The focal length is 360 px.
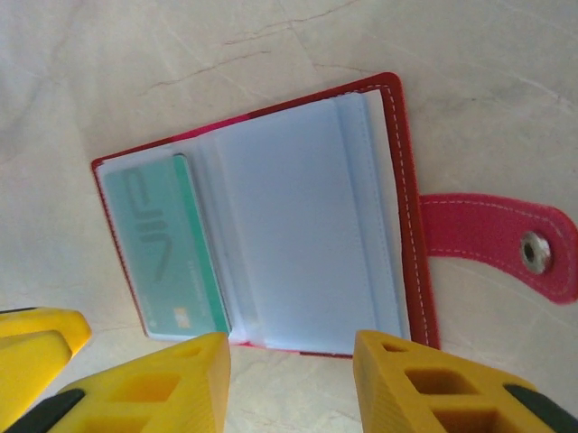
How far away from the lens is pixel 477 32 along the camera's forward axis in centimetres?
10.3

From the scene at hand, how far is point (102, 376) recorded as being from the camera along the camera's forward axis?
6.9cm

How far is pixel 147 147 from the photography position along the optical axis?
17.2cm

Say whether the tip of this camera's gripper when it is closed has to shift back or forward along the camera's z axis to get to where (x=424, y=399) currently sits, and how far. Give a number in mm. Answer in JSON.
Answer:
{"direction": "back", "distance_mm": 33}

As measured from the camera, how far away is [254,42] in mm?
135

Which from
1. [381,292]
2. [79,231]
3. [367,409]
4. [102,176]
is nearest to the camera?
[367,409]

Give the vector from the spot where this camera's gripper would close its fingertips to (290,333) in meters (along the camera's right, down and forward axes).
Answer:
(0.001, 0.013, 0.053)

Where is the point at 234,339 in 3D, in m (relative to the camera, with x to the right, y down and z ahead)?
(-0.023, 0.056, 0.162)

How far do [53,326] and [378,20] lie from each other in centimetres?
19.3

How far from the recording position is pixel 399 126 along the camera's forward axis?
11.3 cm

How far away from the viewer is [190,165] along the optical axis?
5.89 inches

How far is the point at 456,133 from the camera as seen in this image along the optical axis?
11.1 cm

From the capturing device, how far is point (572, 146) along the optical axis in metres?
0.099

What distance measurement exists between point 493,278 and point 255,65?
0.114 m

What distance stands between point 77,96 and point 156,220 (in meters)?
0.087

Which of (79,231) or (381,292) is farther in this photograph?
(79,231)

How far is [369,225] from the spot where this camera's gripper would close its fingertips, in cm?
5.0

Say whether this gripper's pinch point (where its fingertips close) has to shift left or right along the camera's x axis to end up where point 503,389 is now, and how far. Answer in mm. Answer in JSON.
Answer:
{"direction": "right", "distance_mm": 37}

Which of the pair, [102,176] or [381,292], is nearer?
[381,292]

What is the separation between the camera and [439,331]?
0.128 m

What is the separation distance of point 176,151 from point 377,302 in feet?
0.336

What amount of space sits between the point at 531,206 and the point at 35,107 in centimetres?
24.9

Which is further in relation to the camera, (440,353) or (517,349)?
(517,349)

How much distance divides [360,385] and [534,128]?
0.286 ft

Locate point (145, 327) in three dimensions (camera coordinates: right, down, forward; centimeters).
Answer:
(-7.4, 5.8, 18.7)

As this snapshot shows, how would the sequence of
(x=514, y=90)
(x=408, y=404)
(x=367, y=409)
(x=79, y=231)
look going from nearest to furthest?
(x=408, y=404) → (x=367, y=409) → (x=514, y=90) → (x=79, y=231)

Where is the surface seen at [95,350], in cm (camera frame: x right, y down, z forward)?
(-12.8, 9.0, 23.8)
